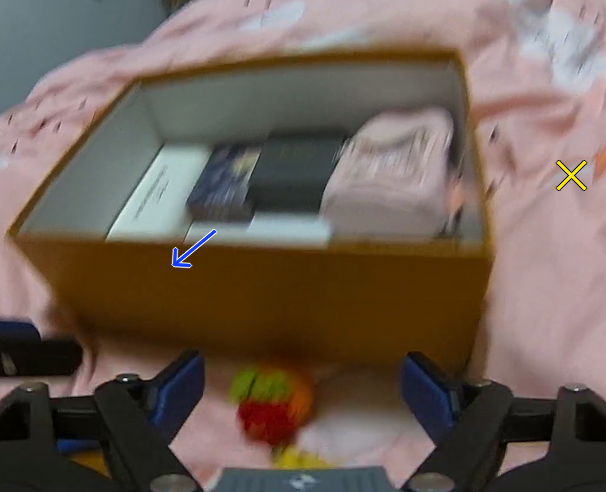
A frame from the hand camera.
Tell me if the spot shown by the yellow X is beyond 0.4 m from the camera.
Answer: No
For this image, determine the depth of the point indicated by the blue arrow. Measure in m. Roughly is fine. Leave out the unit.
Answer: 0.23
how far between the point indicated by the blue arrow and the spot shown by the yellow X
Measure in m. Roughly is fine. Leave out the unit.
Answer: 0.25
